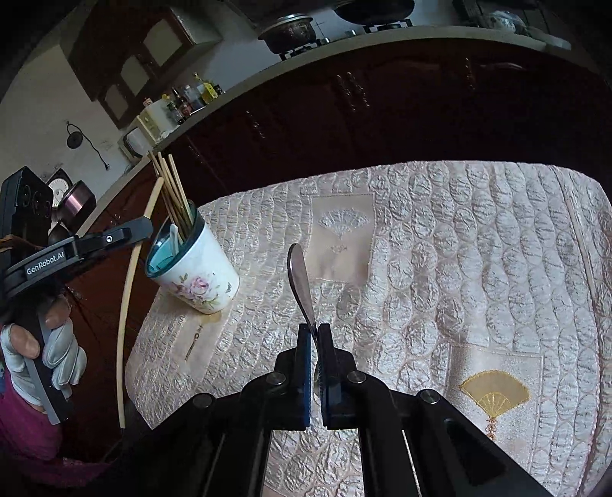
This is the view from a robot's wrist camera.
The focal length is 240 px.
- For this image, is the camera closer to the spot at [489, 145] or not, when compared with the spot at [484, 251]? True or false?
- False
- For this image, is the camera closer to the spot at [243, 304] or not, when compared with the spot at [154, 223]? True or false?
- True
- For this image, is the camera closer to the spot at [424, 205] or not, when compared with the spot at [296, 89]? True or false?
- True
